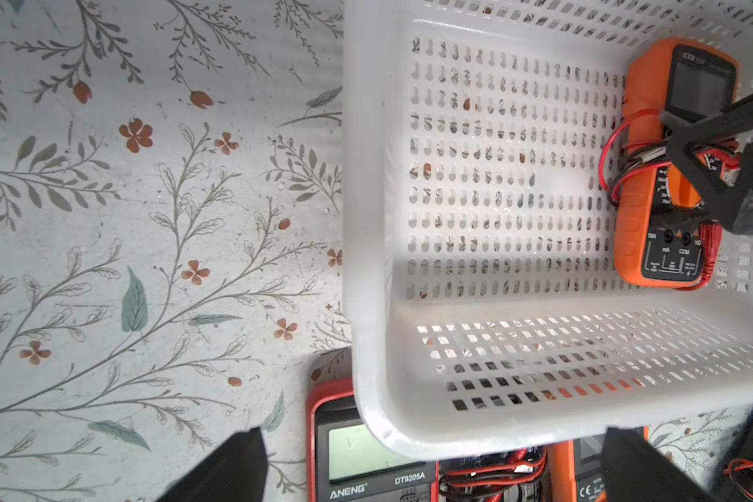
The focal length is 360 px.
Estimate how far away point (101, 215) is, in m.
0.204
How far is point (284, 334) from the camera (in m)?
0.238
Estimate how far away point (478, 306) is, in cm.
27.7
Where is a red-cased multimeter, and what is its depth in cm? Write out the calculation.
Pixel: (370, 489)
Endpoints: (308, 472), (437, 472)
Size in the image = 437 − 308 = 129 px
Real size ≈ 8.4 cm
Distance = focal length × real size ÷ size in the image = 360 × 8.4 ÷ 129 = 23.4 cm
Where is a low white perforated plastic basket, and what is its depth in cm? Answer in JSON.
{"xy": [502, 19], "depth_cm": 25.3}
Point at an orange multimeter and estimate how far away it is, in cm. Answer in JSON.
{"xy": [682, 79], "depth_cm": 27.1}
